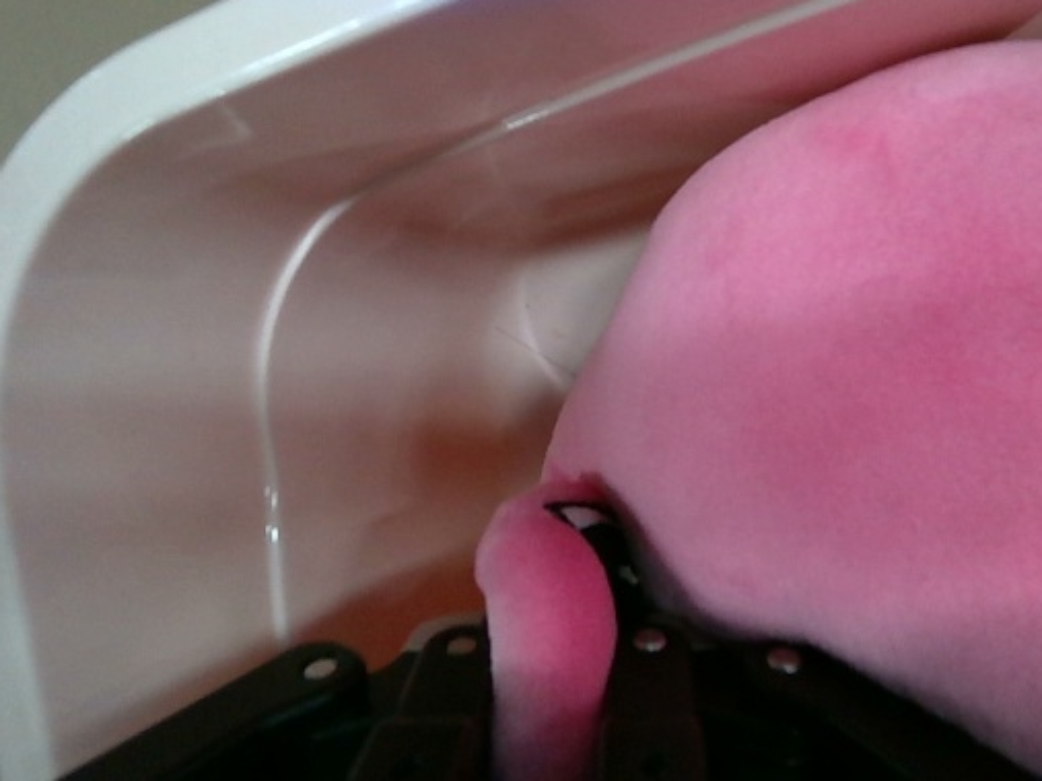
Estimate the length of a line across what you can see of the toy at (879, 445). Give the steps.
Actual size ~ 8.8 cm
Edge pixels: (879, 75), (879, 678)
Size in the image = 678 - 75 = 603 px
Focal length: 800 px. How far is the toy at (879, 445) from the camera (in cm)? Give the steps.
Depth = focal length * actual size / size in the image = 800 * 8.8 / 603 = 11.7 cm
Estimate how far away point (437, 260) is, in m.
0.196
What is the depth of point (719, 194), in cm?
13.3
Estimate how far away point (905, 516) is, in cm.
10.5
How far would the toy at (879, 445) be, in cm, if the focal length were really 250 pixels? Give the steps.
Depth = focal length * actual size / size in the image = 250 * 8.8 / 603 = 3.6 cm
